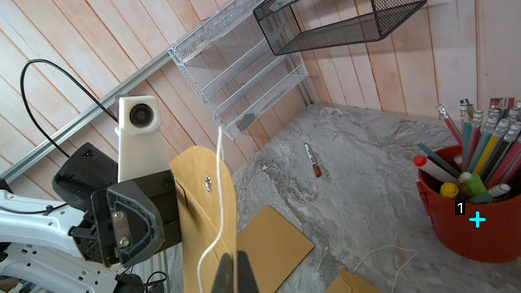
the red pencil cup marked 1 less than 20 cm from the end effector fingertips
no
